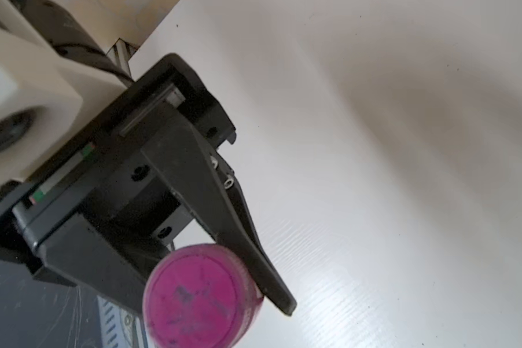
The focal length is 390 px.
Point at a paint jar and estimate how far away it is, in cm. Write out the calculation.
Position in the image: (201, 303)
Endpoints: (156, 344), (240, 260)
Apparent size = sqrt((240 - 156)^2 + (344 - 260)^2) = 119 px
Actual size ≈ 4.0 cm
Distance = focal length * actual size / apparent size = 390 * 4.0 / 119 = 13.1 cm
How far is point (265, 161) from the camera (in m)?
0.39
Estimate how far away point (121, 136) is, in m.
0.16
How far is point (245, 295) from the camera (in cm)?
14.2
